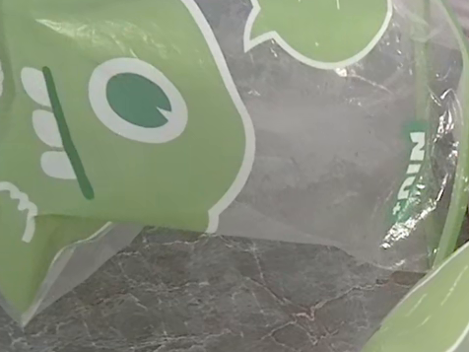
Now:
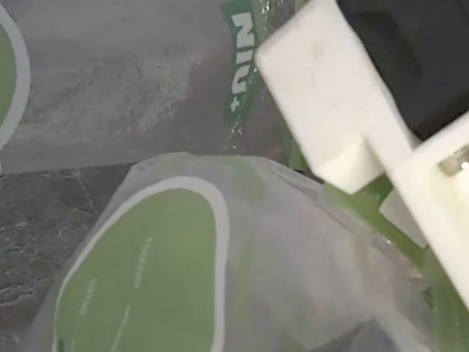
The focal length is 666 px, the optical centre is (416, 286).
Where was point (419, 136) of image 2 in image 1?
moved
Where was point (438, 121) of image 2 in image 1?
moved
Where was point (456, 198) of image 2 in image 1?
moved
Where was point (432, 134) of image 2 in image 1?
moved
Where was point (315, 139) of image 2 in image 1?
moved
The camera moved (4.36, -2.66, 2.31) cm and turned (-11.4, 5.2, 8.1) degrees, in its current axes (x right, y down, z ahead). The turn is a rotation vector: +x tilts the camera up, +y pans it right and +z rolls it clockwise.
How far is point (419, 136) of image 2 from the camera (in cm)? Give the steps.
Same point in image 1: it moved, so can't triangulate
Estimated depth ~ 11.9 cm
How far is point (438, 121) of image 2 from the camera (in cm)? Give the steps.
Same point in image 1: it moved, so can't triangulate
Estimated depth ~ 11.7 cm
